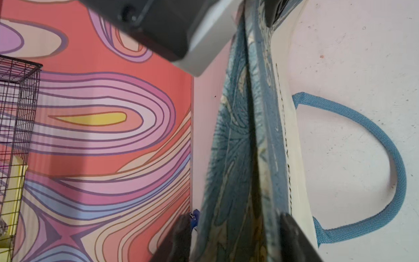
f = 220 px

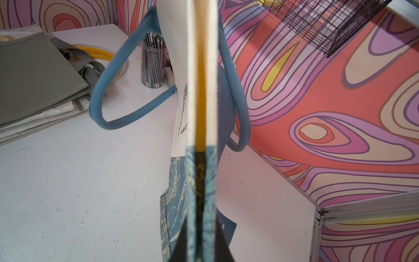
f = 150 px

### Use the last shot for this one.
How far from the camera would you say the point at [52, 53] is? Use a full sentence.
The camera is separated from the point at [52, 53] by 418 millimeters.

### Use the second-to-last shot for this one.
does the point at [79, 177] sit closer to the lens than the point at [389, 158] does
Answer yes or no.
no

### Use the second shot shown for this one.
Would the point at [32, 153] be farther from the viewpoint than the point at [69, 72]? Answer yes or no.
no

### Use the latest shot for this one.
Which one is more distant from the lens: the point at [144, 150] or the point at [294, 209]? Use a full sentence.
Comparing the point at [294, 209] and the point at [144, 150], the more distant object is the point at [294, 209].

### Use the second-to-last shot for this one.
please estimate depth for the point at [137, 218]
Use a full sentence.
The distance between the lens and the point at [137, 218] is 604 millimeters.

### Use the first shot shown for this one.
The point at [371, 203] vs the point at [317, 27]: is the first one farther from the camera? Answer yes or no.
no

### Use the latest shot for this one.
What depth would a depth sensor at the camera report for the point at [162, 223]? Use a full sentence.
In camera coordinates, the point at [162, 223] has a depth of 334 millimeters.

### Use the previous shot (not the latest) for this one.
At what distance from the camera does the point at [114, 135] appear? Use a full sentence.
Looking through the camera, the point at [114, 135] is about 569 millimeters away.

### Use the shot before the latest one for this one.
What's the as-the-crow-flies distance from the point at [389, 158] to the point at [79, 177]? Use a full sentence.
A straight line from the point at [389, 158] to the point at [79, 177] would be 584 millimeters long.

